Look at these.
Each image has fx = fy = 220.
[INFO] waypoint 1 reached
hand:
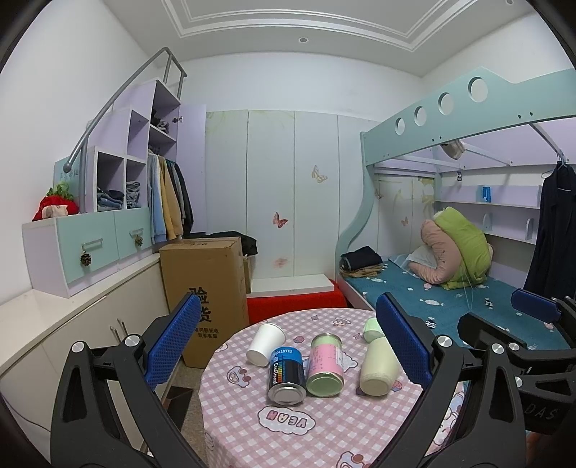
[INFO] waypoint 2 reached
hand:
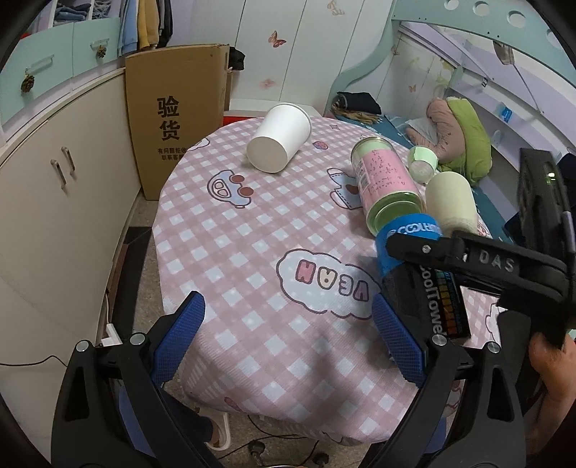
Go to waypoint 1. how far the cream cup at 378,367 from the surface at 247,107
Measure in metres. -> 1.95 m
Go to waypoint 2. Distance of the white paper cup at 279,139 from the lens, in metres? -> 0.23 m
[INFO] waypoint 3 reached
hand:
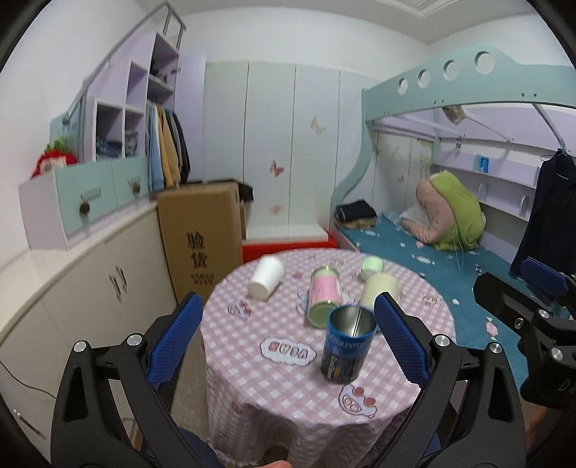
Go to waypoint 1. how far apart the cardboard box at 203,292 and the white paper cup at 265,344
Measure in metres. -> 0.80 m
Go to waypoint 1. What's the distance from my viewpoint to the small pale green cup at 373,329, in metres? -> 0.45 m
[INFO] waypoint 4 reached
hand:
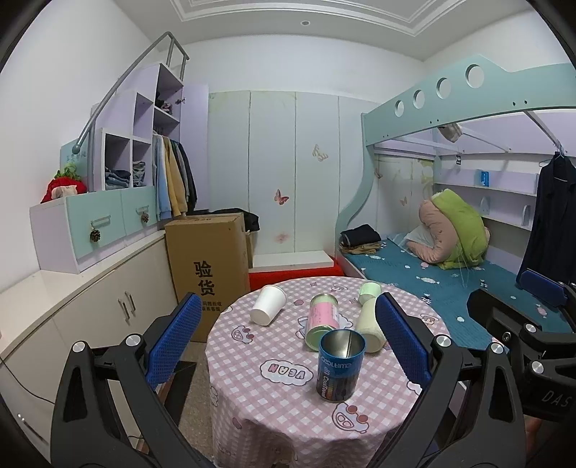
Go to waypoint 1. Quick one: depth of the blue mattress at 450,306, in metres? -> 1.01 m
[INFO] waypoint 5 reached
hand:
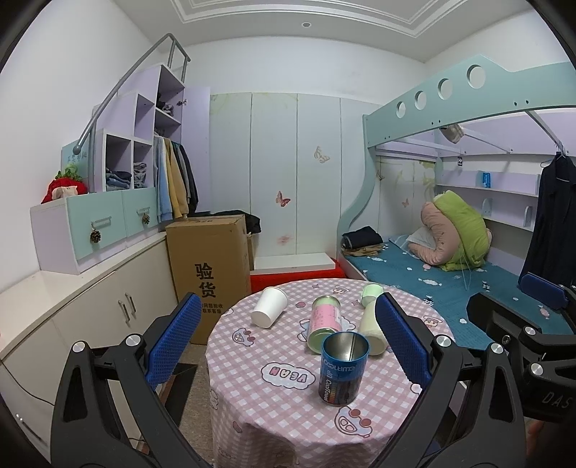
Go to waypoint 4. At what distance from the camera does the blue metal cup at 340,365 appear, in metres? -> 0.24 m
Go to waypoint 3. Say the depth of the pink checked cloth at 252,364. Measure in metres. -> 0.30 m
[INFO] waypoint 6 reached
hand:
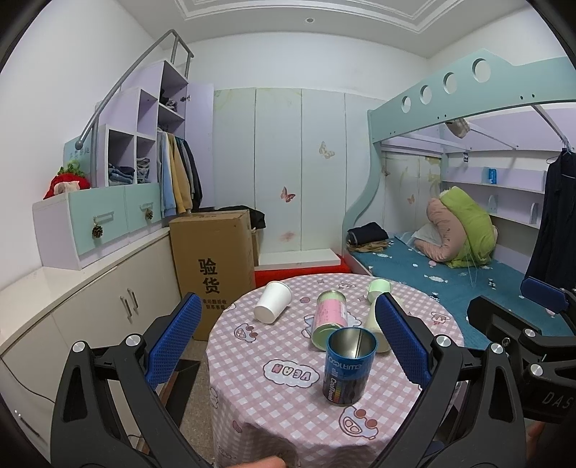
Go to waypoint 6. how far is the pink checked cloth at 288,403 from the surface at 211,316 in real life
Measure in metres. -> 1.13 m
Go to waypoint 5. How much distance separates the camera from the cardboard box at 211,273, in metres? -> 1.18 m
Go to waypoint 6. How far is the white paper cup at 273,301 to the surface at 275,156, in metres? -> 1.50 m
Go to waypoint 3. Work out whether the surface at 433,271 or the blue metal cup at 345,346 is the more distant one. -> the surface at 433,271
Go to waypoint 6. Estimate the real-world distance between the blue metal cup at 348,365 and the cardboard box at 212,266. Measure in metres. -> 1.08 m
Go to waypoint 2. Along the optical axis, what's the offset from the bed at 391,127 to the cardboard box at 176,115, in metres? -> -0.73 m
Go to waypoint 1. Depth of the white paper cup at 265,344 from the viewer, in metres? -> 0.42 m
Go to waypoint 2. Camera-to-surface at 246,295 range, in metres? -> 0.16 m
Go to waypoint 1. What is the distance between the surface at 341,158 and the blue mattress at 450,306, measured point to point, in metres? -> 1.45 m
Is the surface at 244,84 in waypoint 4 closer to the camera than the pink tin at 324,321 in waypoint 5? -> no
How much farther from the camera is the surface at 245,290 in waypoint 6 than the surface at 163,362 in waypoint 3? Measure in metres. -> 1.17 m
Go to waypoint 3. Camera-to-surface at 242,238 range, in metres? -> 1.57 m
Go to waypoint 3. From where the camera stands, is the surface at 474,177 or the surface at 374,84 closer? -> the surface at 474,177
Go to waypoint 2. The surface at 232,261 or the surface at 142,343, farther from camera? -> the surface at 232,261
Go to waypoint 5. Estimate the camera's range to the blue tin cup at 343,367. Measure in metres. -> 0.23 m
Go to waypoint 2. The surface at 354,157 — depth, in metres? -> 0.27 m
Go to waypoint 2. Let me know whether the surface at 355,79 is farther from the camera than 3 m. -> no
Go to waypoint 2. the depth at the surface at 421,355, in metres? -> 0.06 m
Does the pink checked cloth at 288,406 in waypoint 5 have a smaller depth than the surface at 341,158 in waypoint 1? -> yes
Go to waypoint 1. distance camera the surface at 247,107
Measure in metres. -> 1.67 m
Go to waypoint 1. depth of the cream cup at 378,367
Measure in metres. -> 0.30 m
